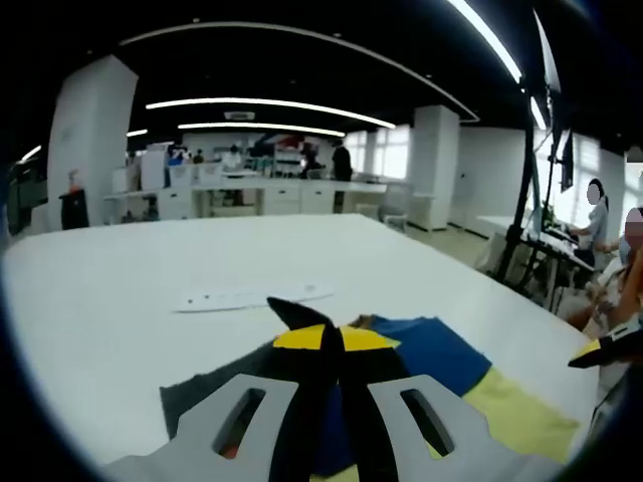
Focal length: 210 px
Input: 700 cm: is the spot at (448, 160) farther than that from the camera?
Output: no
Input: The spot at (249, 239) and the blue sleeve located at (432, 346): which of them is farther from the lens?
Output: the spot at (249, 239)
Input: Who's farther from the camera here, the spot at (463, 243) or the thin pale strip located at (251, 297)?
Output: the spot at (463, 243)
